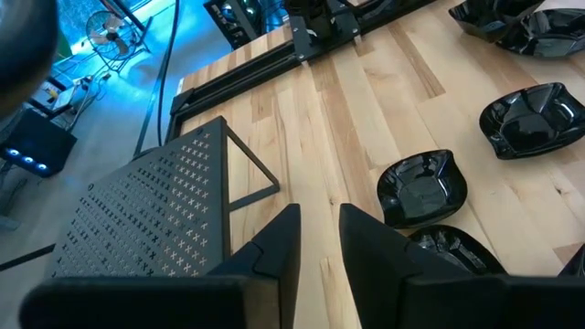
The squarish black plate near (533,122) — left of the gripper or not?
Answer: No.
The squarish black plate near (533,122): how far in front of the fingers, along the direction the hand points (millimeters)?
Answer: Something like 213 mm.
